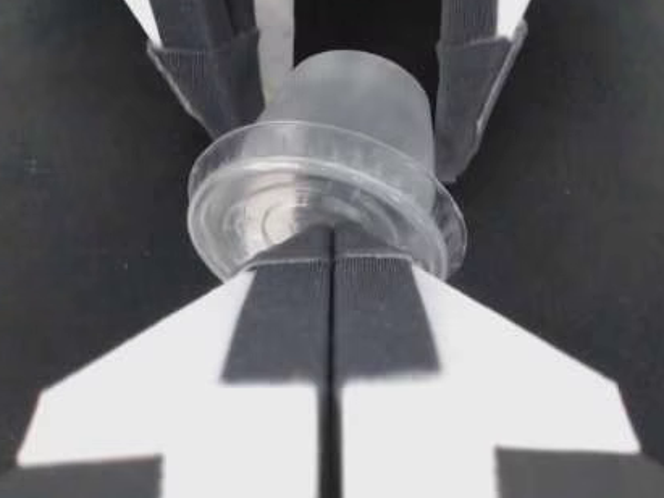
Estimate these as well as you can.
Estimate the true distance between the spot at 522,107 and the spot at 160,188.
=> about 7.0cm
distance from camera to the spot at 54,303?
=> about 18.7cm
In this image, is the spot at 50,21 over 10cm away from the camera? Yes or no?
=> yes
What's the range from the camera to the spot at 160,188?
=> about 19.2cm
